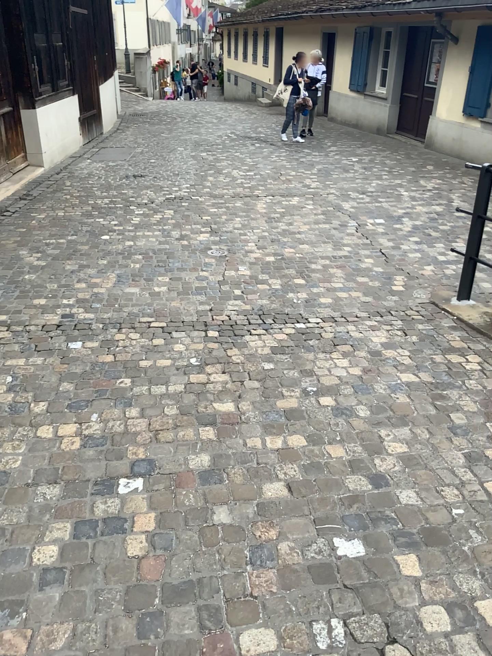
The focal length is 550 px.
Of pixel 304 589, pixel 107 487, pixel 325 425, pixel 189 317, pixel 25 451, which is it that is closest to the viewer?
pixel 304 589

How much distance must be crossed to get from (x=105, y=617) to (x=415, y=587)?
944 mm

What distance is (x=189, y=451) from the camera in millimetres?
2334

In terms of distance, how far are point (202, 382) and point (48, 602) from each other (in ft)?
4.56

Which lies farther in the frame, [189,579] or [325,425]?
[325,425]

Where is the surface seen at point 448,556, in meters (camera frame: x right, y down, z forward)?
(0.68, 0.78, 1.81)

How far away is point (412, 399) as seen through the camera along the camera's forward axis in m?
2.75

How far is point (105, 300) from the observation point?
387 centimetres

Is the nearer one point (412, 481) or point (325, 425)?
point (412, 481)

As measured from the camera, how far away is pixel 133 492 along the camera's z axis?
2.08m

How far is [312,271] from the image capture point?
449cm

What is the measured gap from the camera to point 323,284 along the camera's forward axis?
14.0 ft

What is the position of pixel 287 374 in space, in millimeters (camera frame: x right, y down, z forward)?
(229, 290, 2963)

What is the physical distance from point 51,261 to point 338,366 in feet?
8.97

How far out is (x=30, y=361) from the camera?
303 centimetres

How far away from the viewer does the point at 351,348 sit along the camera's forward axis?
10.7ft

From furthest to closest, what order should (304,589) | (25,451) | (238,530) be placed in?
(25,451) → (238,530) → (304,589)

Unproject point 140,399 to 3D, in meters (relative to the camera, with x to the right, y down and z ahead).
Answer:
(-0.51, 0.39, 2.70)

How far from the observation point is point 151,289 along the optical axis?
4074 mm

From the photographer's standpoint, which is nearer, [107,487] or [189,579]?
[189,579]

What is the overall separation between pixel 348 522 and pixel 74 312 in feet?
7.90

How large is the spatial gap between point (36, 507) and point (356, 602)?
117 centimetres

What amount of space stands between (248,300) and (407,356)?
1240 millimetres
